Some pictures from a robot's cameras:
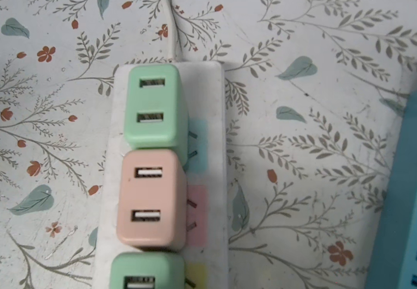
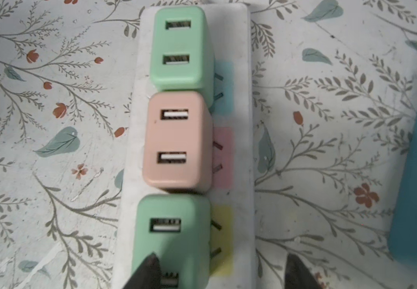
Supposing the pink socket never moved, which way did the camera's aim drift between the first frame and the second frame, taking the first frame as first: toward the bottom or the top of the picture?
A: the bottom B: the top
A
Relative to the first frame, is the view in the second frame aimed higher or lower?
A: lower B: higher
A
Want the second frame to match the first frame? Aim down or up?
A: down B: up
B
